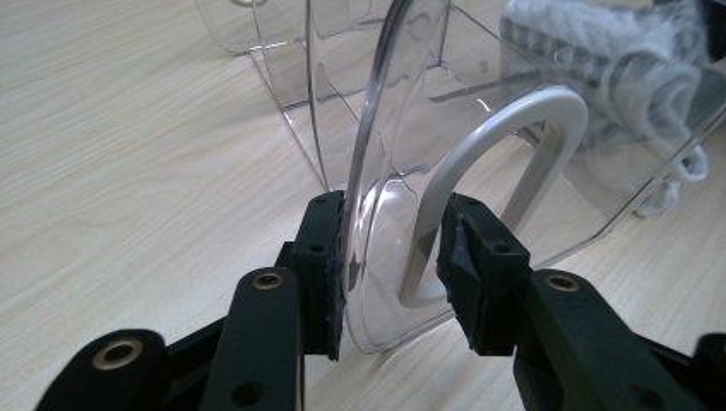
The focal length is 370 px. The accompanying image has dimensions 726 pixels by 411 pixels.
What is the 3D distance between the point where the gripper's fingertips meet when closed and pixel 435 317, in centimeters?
6.3

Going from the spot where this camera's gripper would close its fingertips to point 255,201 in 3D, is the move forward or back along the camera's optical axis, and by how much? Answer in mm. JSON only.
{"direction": "forward", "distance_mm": 85}

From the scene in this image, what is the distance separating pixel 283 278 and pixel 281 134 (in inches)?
6.70

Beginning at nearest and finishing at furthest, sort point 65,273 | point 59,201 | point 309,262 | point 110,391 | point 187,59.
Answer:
point 110,391, point 309,262, point 65,273, point 59,201, point 187,59

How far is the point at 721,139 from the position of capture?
0.22 meters

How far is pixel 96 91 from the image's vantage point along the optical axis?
258 millimetres

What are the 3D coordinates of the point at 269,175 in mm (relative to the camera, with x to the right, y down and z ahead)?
(-53, -17, 209)

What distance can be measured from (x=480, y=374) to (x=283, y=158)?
0.15 meters

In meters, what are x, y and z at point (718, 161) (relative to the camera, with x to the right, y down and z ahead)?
(0.202, -0.025, 0.210)

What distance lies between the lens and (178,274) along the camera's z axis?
173 mm

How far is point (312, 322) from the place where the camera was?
0.08m

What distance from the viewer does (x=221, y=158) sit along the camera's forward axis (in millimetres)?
218

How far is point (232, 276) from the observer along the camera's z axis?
0.17 meters

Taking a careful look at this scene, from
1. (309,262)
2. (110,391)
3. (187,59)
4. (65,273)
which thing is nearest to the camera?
(110,391)

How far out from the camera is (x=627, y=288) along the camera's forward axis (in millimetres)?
165

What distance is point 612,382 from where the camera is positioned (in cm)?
4.8

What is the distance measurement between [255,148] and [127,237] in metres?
0.08

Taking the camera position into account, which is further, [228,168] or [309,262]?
[228,168]

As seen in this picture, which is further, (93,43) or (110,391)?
(93,43)

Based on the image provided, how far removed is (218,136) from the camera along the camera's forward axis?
0.23m

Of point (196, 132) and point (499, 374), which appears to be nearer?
point (499, 374)

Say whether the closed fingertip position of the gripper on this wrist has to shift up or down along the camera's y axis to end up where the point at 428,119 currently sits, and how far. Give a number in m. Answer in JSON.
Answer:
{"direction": "up", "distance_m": 0.062}

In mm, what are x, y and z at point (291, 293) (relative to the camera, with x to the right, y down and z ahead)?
(-13, 16, 68)

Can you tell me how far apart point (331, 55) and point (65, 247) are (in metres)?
0.20

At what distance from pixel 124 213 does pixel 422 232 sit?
0.553 ft

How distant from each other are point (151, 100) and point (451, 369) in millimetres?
248

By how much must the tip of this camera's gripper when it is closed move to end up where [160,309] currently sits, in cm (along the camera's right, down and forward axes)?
(-9.9, 3.8, 5.0)
